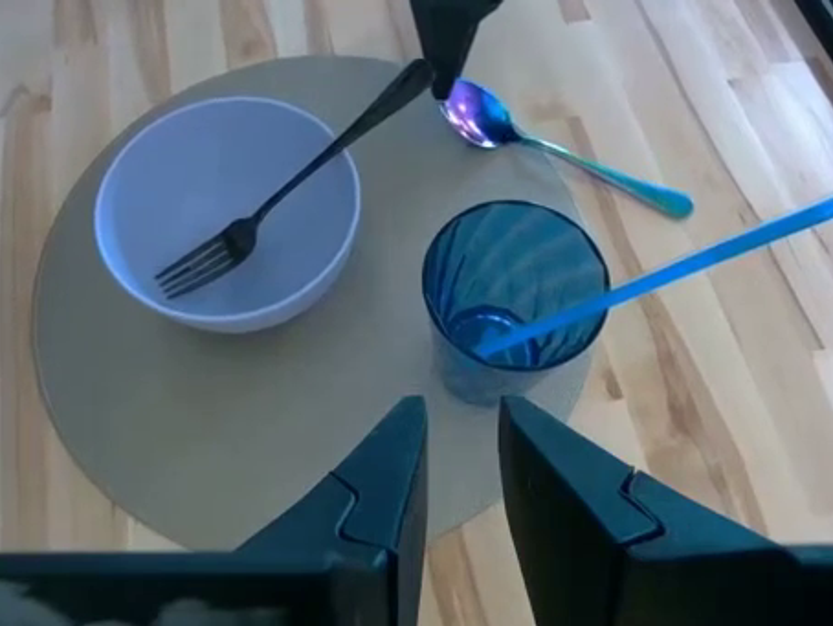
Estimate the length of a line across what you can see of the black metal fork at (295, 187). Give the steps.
Actual size ~ 20.6 cm
Endpoints: (165, 296), (432, 74)
Size in pixels = sqrt((432 - 165)**2 + (296 - 74)**2) = 347 px
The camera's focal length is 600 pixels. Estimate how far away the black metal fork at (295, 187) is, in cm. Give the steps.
Depth = focal length * actual size / size in pixels = 600 * 20.6 / 347 = 35.6 cm
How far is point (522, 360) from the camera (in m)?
0.328
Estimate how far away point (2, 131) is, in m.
0.443
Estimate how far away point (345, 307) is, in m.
0.395
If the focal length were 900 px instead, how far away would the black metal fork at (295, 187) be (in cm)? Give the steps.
Depth = focal length * actual size / size in pixels = 900 * 20.6 / 347 = 53.4 cm
